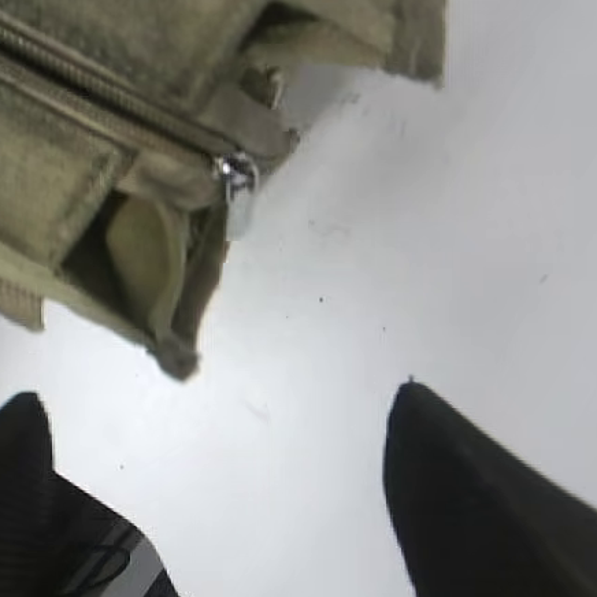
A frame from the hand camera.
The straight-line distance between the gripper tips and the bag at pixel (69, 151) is 2.8 inches.
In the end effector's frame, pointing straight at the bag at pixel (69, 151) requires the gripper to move up.
